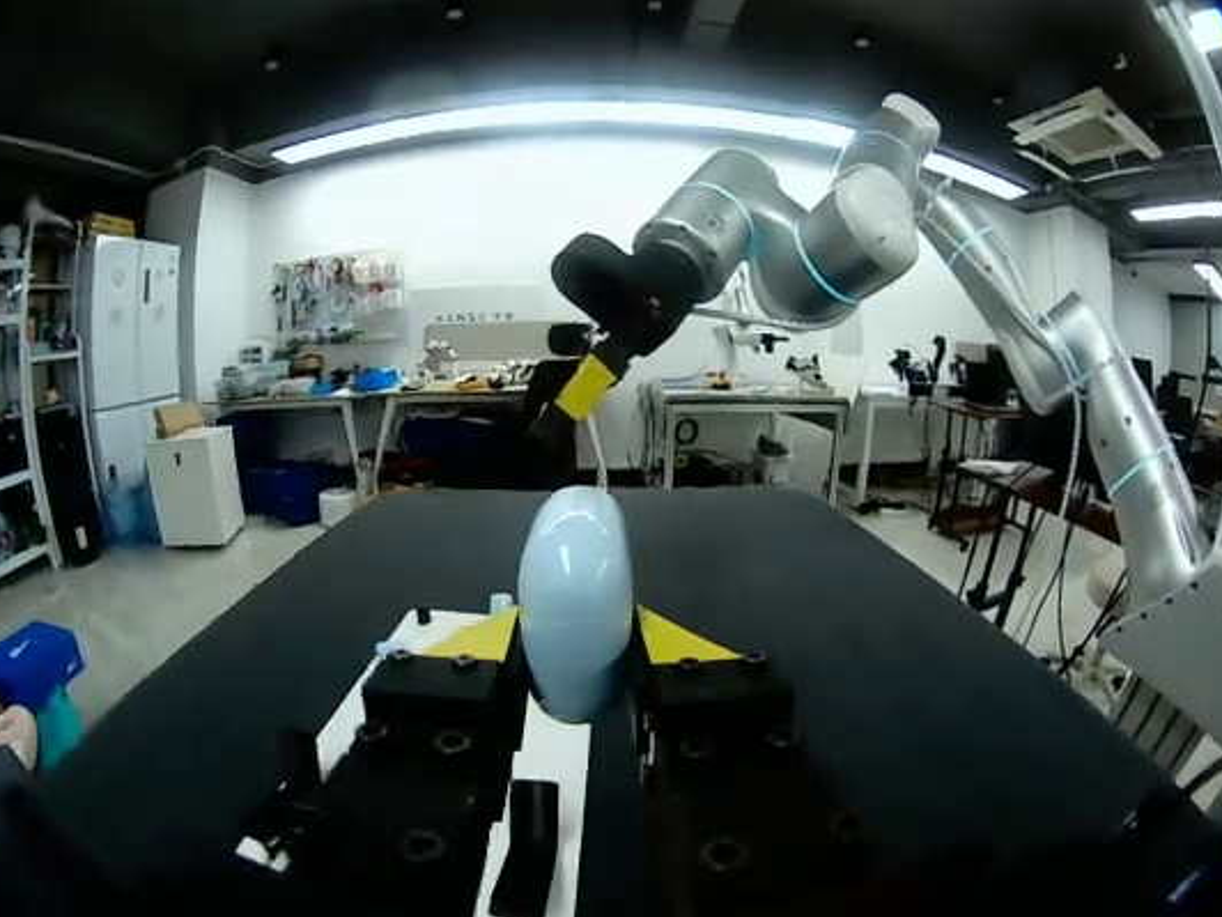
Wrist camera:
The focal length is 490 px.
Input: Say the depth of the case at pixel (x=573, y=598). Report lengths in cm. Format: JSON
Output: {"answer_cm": 9.1}
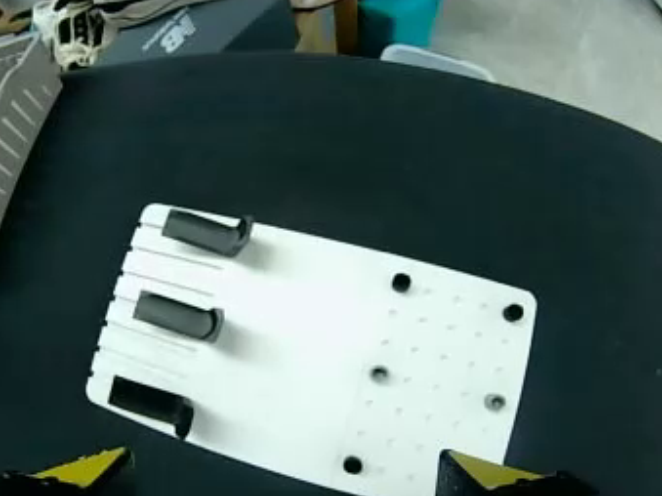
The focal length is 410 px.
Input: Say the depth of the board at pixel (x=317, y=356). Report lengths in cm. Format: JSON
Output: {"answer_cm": 26.4}
